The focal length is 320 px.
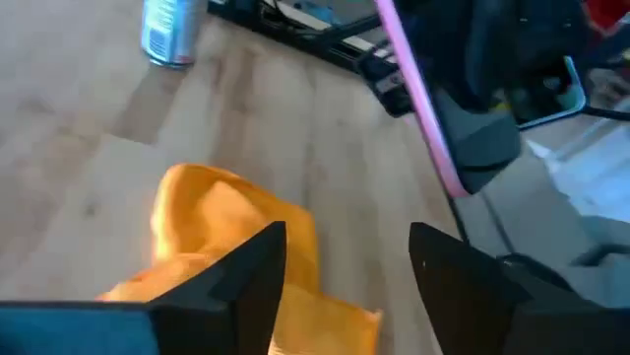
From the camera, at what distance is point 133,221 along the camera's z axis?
0.272m

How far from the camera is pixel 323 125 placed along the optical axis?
484mm

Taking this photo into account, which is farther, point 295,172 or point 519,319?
point 295,172

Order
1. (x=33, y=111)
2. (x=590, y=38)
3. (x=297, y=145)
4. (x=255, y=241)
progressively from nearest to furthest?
(x=255, y=241), (x=590, y=38), (x=33, y=111), (x=297, y=145)

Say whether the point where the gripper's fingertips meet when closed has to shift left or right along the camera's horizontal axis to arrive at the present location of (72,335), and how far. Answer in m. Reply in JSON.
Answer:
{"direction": "left", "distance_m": 0.038}

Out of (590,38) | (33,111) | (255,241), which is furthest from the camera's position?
(33,111)

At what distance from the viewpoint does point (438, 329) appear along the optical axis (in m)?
0.084

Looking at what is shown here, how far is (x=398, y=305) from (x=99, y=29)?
49.3 centimetres

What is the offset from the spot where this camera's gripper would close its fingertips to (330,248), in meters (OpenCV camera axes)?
(0.004, 0.054, 0.236)

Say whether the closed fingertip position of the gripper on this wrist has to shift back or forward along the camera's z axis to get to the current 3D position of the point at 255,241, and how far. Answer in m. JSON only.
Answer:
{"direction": "back", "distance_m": 0.023}

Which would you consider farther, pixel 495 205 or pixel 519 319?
pixel 495 205

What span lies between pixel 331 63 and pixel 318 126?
213mm

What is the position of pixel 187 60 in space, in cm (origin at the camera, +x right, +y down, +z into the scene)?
(-17.2, -15.9, 42.2)

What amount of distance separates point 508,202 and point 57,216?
2.429m

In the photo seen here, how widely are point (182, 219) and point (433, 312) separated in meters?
0.237

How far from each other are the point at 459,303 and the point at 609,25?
0.181m

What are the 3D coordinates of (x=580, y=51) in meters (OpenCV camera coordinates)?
(0.139, -0.068, 0.167)

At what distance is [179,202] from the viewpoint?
27.8cm

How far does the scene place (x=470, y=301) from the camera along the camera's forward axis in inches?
2.75

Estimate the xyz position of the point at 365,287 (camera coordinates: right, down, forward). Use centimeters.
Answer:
(5.1, 11.3, 33.4)

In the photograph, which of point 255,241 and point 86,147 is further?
point 86,147

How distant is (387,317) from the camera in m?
0.322

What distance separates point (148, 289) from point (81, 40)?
340 millimetres

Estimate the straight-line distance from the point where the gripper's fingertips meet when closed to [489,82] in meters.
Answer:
0.102

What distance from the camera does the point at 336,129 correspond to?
0.491 meters

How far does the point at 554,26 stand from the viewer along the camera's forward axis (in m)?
0.155

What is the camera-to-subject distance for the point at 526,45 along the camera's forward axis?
0.157 m
